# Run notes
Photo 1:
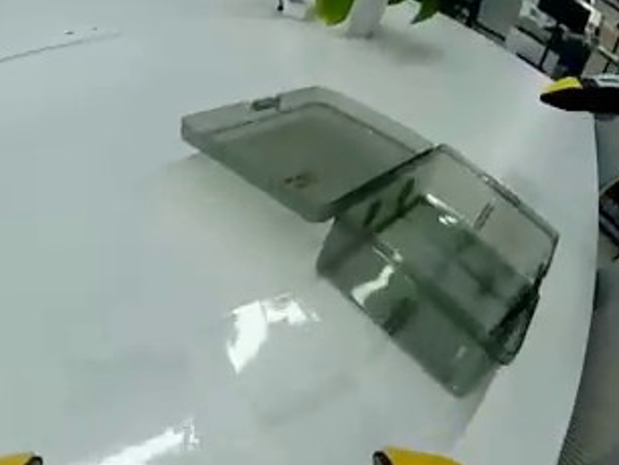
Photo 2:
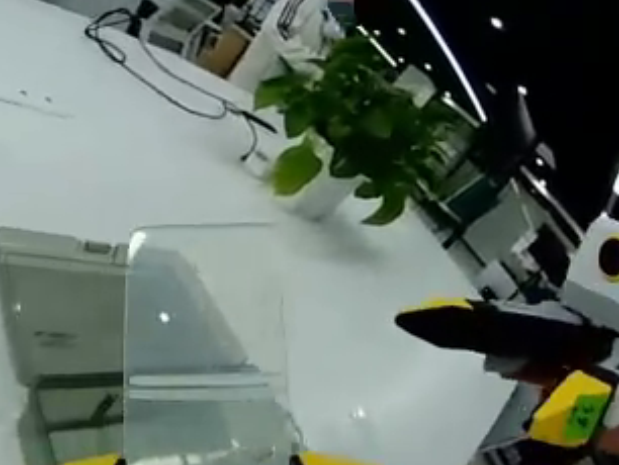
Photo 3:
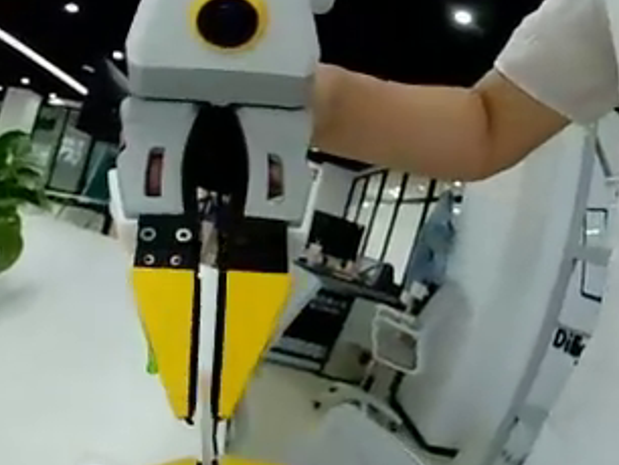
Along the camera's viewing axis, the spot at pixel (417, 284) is 280.2cm out.
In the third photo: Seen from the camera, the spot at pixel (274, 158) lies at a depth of 16.5cm.
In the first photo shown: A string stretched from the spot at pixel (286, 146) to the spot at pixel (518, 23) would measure 584.6cm.
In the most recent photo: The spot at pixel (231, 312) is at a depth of 12.2cm.
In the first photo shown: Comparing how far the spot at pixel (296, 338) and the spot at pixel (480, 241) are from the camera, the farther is the spot at pixel (480, 241).
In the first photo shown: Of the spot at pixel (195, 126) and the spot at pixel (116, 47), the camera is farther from the spot at pixel (116, 47).
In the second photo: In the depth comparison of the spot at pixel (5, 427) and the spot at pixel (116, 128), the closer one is the spot at pixel (5, 427).
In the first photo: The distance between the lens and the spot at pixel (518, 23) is 460.9cm.
